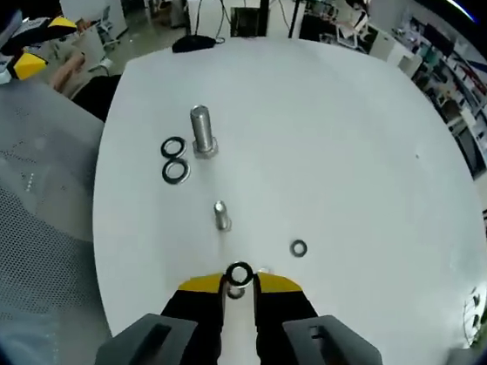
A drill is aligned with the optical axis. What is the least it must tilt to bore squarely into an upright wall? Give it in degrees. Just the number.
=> 64
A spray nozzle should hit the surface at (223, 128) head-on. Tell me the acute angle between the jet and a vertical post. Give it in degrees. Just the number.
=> 0
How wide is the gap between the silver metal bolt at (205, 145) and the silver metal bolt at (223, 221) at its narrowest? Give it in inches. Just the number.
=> 3.1
